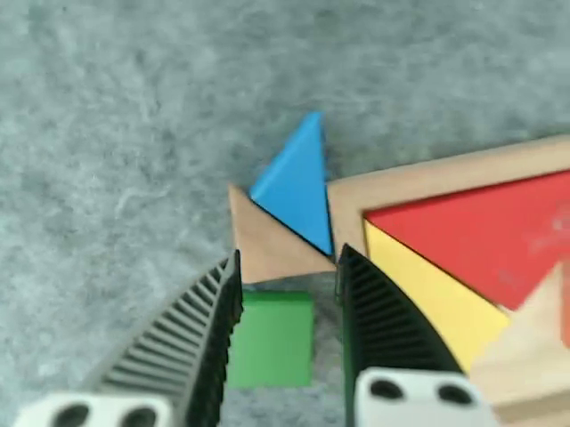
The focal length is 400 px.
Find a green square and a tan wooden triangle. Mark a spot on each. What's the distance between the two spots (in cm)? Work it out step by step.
Green square: at (271, 340), depth: about 14.5 cm
Tan wooden triangle: at (267, 249), depth: about 14.1 cm
Difference in the image plane: about 3.3 cm
Depth difference = 14.5 - 14.1 = 0.4 cm
Straight-line distance = sqrt(difference in the image plane^2 + depth difference^2) = sqrt(3.3^2 + 0.4^2) = 3.3 cm
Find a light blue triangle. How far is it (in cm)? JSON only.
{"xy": [295, 182], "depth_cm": 13.1}
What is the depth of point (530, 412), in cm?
16.2
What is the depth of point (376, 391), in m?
0.07
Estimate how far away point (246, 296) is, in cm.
14.4
